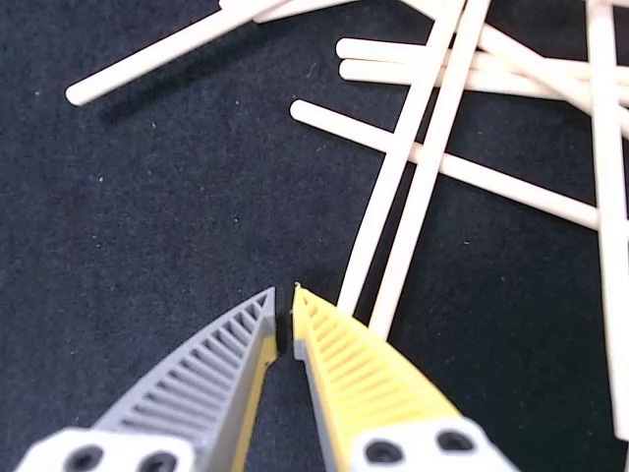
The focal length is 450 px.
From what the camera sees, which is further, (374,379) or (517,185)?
(517,185)

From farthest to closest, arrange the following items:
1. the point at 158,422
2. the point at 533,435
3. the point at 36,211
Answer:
the point at 36,211
the point at 533,435
the point at 158,422

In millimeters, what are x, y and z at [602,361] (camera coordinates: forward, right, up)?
(124, 83, -36)

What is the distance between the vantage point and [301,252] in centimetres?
13.6

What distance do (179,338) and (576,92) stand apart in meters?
0.135

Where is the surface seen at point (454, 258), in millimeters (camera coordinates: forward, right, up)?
(130, 44, -8)

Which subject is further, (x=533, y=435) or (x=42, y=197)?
(x=42, y=197)

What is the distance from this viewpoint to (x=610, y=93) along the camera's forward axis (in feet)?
0.397

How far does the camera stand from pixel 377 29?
0.136 m

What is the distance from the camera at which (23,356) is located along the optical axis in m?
0.145

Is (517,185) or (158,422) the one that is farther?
(517,185)

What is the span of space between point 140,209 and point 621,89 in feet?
0.481

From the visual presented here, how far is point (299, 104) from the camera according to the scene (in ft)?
0.446

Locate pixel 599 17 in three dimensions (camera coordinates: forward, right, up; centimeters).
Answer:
(12.5, 8.3, 6.0)

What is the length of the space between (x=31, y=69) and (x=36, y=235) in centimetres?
5.6

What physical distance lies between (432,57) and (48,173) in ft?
0.412

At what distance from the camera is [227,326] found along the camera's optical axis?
0.110m

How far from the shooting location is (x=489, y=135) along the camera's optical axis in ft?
0.430

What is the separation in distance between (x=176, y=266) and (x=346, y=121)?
69 mm

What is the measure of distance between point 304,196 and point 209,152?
3.3 cm

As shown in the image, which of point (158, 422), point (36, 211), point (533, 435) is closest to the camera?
point (158, 422)

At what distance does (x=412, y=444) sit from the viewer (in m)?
0.072

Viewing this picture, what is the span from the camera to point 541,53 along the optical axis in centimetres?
13.1
